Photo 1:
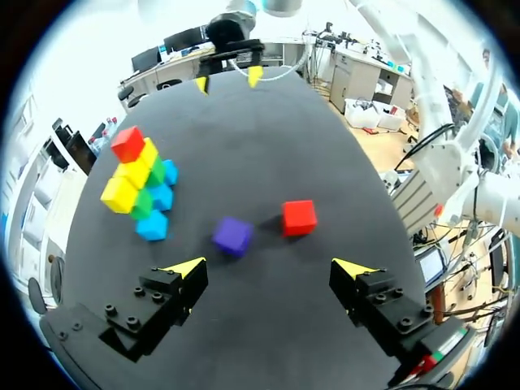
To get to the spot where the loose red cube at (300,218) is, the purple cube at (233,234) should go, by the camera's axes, 7 cm right, 2 cm up and 1 cm forward.
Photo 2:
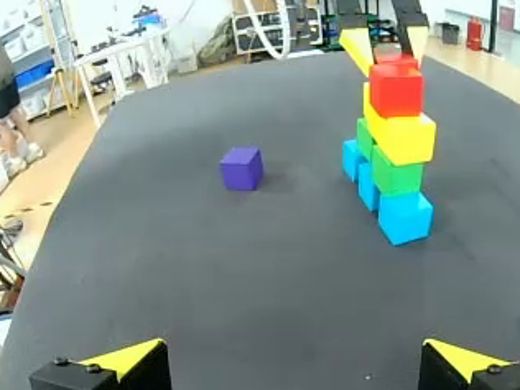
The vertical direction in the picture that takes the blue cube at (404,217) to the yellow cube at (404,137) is up.
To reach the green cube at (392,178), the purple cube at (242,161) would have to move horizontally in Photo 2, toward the right.
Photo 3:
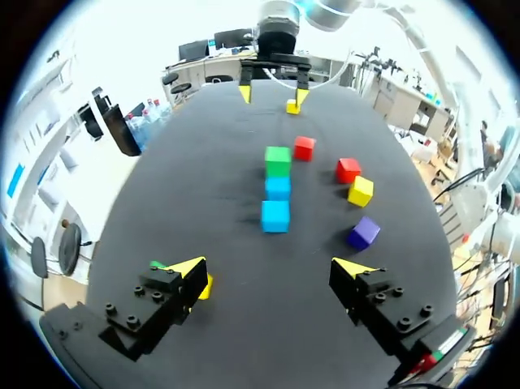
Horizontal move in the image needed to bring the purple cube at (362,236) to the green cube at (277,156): left.
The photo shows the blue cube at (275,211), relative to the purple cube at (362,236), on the left.
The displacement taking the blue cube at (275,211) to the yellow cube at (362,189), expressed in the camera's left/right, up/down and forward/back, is 13 cm right, 3 cm up and 2 cm forward.
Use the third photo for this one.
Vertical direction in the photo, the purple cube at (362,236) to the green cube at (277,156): up.
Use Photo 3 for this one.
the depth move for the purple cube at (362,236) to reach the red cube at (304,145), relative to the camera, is farther
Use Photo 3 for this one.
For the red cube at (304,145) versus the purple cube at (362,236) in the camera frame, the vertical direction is up.
